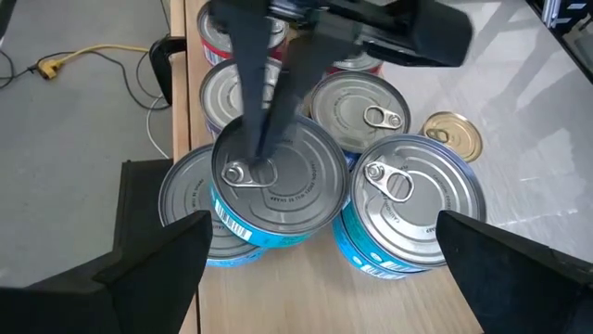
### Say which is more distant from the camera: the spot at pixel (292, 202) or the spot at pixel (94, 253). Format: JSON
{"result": "spot at pixel (94, 253)"}

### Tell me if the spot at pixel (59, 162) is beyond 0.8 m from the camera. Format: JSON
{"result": true}

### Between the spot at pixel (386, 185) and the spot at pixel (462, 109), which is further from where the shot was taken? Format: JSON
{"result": "spot at pixel (462, 109)"}

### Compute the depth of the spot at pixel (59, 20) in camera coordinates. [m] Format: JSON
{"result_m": 1.537}

